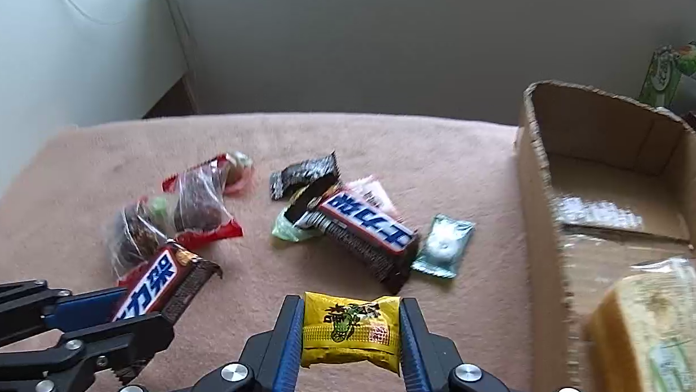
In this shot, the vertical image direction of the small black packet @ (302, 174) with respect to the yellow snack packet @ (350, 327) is up.
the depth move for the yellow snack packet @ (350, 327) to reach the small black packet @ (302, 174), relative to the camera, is farther
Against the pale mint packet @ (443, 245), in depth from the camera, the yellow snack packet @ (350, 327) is closer.
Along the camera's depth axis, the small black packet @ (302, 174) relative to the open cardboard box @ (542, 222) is farther.
